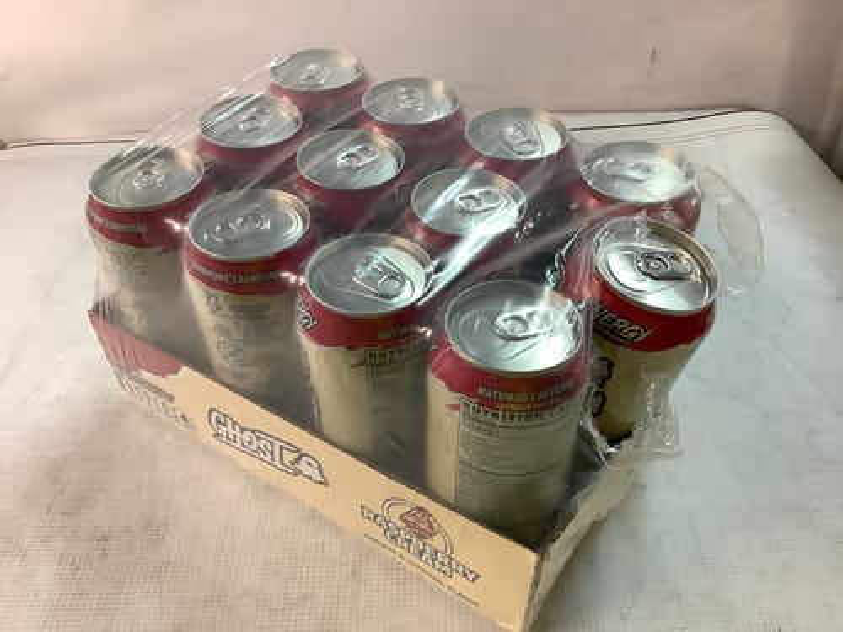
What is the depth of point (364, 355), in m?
0.34
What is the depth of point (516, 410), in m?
0.32
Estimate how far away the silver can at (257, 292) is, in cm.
39.6
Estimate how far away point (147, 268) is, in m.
0.39
